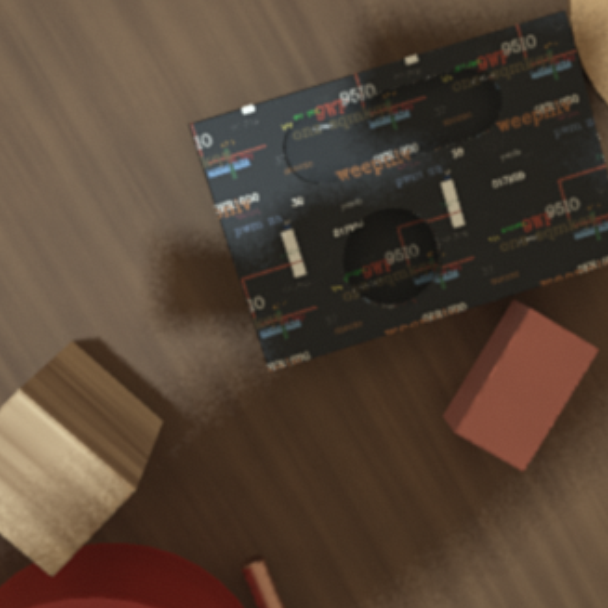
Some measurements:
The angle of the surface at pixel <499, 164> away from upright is 90°.
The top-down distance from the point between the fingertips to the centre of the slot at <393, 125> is 6.6 centimetres.
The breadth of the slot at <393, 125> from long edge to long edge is 2.3 centimetres.
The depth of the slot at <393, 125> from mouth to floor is 0.4 centimetres.
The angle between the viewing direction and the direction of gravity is 8°.
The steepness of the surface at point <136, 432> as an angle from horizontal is 90°.
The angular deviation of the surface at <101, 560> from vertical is 0°.
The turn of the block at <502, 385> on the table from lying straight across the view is 60°.
